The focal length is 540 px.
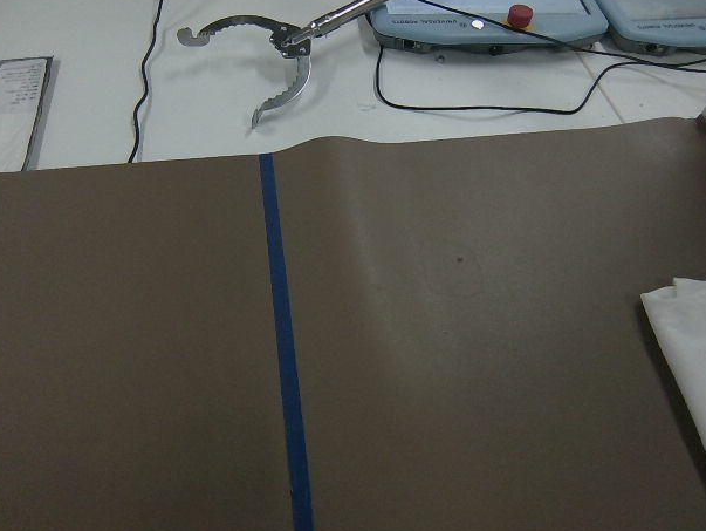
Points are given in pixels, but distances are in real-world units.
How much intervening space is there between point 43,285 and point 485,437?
278 millimetres

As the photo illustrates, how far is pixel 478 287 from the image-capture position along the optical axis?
0.352m

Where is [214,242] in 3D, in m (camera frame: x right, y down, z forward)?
(-0.092, -0.016, 0.363)

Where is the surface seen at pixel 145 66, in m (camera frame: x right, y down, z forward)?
(-0.241, -0.231, 0.636)

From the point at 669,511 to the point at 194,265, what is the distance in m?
0.302

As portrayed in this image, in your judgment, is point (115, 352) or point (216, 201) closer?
point (115, 352)

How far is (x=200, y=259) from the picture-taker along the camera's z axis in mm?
355

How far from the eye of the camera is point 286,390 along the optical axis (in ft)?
1.002

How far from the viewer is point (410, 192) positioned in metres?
0.398

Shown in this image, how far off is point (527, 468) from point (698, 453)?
0.321ft

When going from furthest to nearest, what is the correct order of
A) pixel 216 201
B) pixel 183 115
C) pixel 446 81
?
1. pixel 446 81
2. pixel 183 115
3. pixel 216 201

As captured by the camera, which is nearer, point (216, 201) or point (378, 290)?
point (378, 290)

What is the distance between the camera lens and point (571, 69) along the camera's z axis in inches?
26.54

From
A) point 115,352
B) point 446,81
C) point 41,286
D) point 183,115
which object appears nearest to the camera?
point 115,352

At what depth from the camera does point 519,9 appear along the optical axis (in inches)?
25.74

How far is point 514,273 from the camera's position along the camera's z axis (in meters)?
0.360

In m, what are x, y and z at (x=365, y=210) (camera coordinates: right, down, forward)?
(0.009, -0.039, 0.385)

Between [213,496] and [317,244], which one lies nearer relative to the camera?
[213,496]

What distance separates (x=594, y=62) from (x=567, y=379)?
0.521m

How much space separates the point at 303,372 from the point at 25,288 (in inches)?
7.11

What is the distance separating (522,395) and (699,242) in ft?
0.622

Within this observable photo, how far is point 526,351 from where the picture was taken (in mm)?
327

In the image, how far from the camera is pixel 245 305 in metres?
0.336
